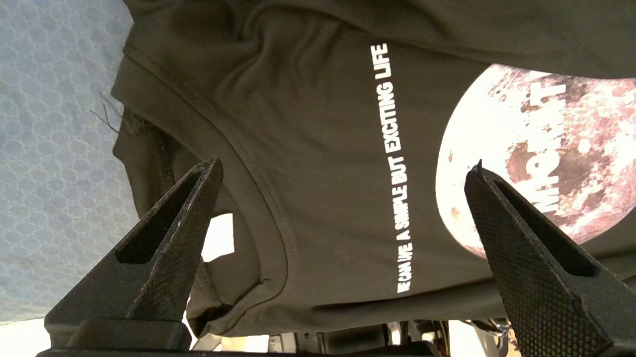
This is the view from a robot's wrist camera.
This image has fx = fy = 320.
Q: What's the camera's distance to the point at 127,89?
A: 13 centimeters
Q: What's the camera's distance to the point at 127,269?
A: 8 centimeters
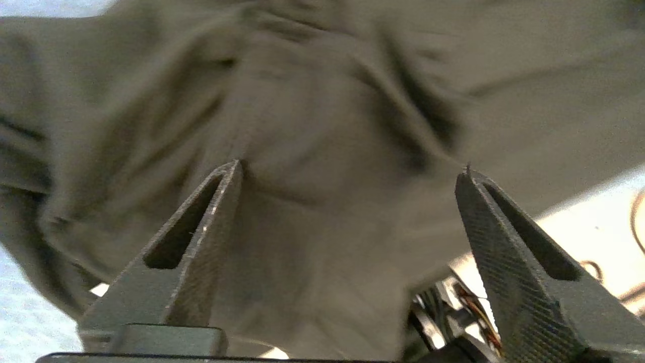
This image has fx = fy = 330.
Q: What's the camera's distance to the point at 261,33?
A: 15 centimeters
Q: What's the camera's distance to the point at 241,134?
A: 15 centimeters
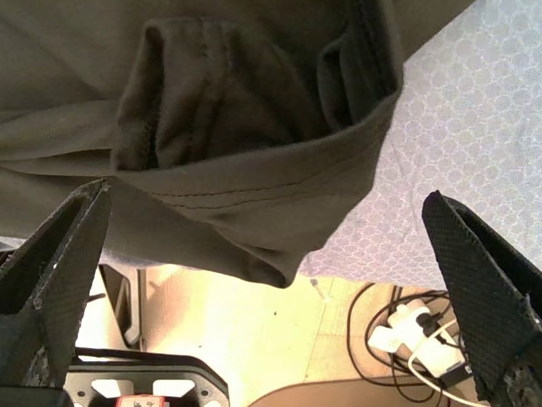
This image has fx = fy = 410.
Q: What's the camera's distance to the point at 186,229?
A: 17 centimeters
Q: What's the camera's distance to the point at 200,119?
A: 15 centimeters
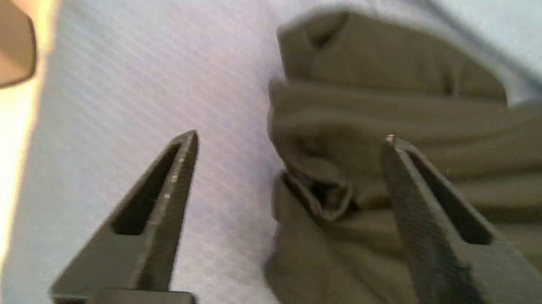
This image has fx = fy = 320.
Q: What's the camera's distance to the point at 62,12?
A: 26 centimeters
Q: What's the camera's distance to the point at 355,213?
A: 15 centimeters
